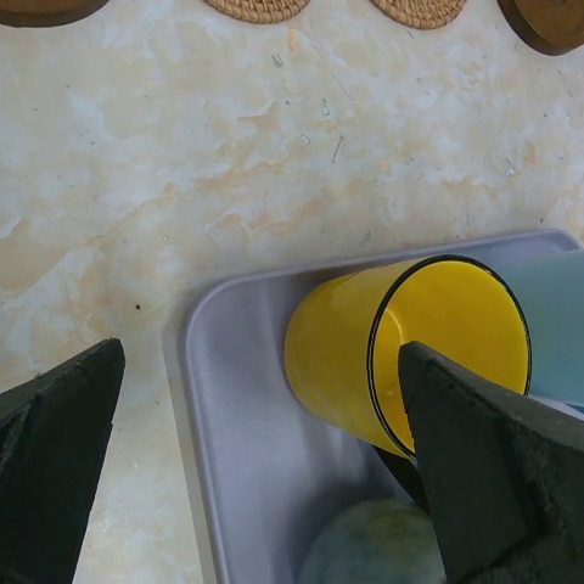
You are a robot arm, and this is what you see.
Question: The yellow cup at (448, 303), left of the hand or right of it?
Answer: The yellow cup at (448, 303)? right.

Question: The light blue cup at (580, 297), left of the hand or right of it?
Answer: The light blue cup at (580, 297)? right.

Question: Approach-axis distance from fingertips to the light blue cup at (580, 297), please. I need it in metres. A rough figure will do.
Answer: Around 0.06 metres to go.

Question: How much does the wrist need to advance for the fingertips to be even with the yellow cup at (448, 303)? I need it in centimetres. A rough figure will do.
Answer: Roughly 7 centimetres ahead of the tips.

